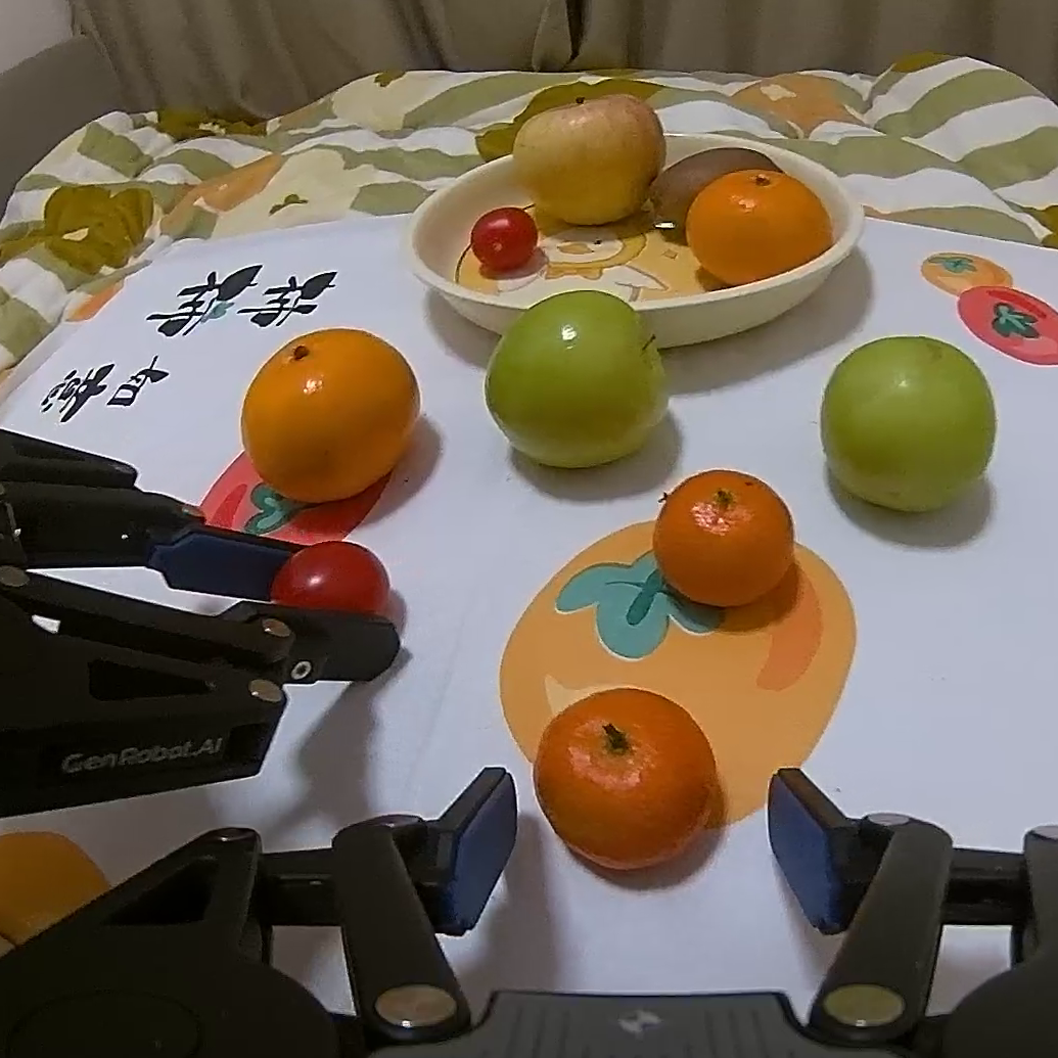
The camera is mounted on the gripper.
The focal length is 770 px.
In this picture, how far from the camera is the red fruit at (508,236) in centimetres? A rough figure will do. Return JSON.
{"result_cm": 30}

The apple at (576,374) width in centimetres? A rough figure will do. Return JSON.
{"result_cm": 5}

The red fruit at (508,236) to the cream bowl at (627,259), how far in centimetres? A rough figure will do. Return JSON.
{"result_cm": 5}

